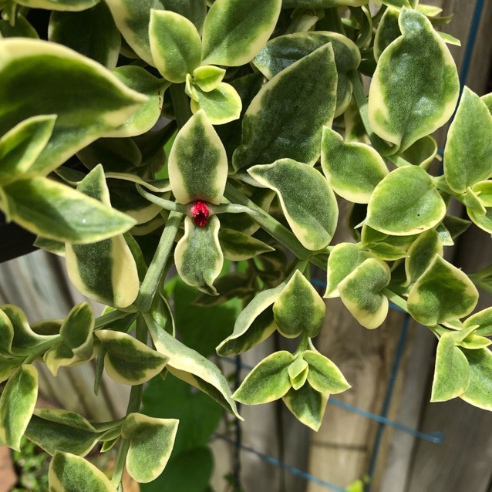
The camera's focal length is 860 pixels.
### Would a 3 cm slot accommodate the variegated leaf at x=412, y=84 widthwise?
yes

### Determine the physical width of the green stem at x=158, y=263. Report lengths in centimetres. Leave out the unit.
0.4

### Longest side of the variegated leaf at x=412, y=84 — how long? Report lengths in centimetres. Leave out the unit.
3.1

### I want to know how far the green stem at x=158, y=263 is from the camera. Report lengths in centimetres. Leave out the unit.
19.3

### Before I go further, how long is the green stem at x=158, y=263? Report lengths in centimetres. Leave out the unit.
2.3

